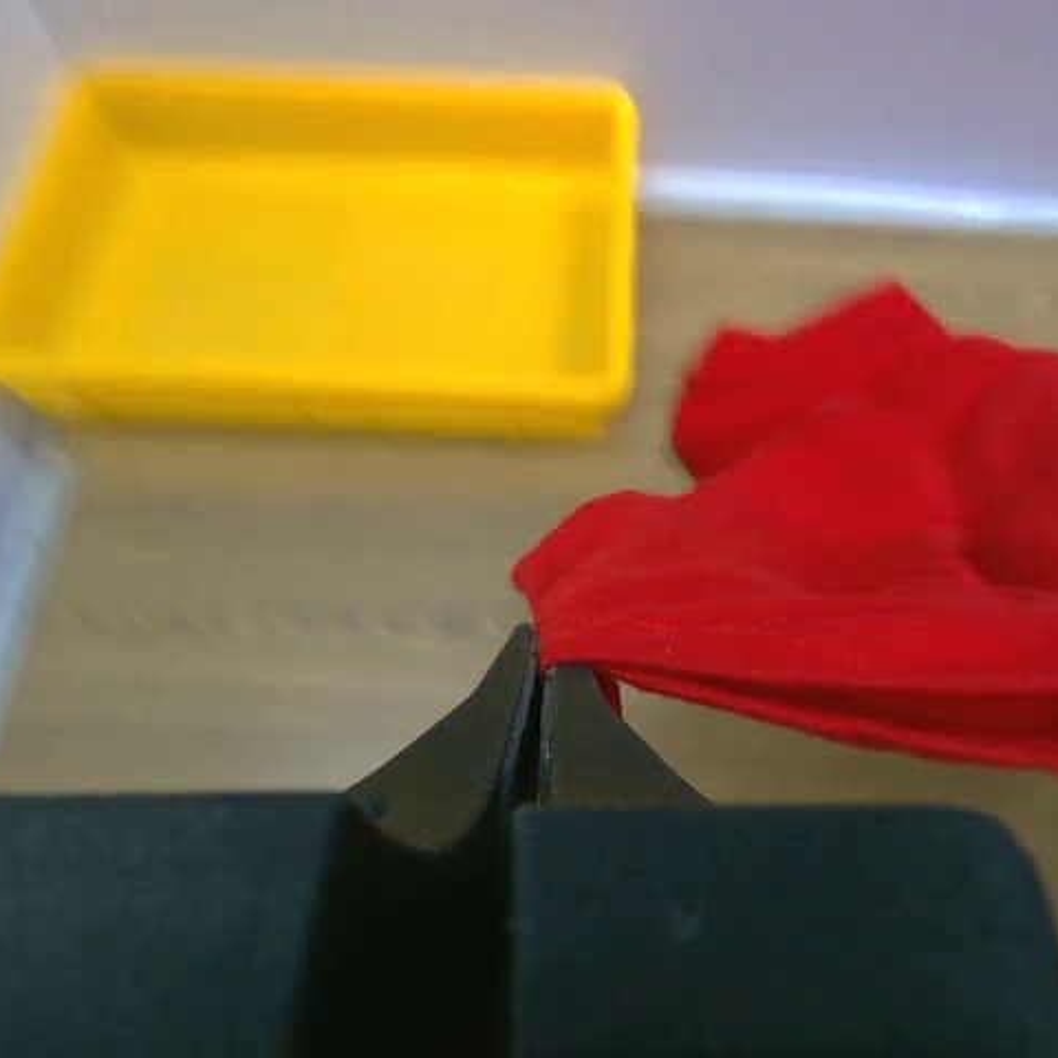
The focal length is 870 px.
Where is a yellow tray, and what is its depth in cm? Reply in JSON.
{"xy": [234, 247], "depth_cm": 58.2}
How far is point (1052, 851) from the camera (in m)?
0.422
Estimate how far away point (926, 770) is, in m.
0.439
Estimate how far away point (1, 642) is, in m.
0.463
